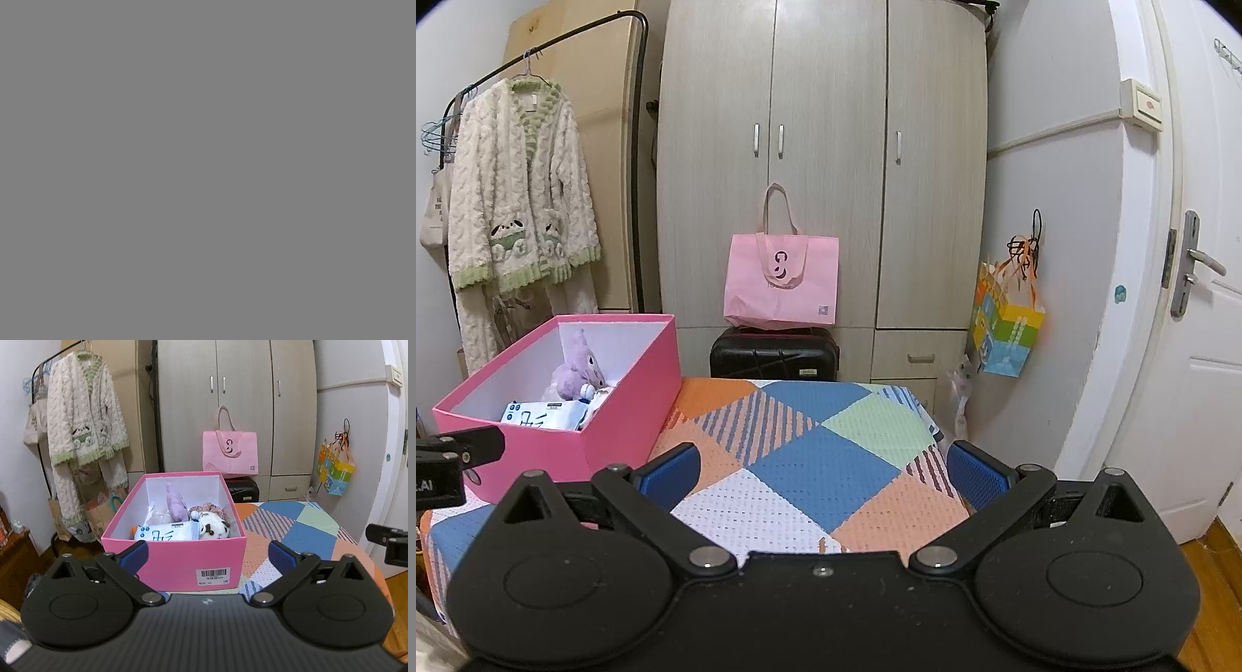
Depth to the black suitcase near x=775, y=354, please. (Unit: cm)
103

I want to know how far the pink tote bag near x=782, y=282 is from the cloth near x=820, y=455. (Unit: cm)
73

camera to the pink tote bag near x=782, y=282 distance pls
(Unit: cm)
106

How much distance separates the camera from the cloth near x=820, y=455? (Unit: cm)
41

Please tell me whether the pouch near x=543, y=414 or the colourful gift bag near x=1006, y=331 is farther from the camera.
colourful gift bag

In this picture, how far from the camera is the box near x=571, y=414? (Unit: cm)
34

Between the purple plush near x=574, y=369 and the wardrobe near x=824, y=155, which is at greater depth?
wardrobe

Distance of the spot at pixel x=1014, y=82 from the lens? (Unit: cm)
84

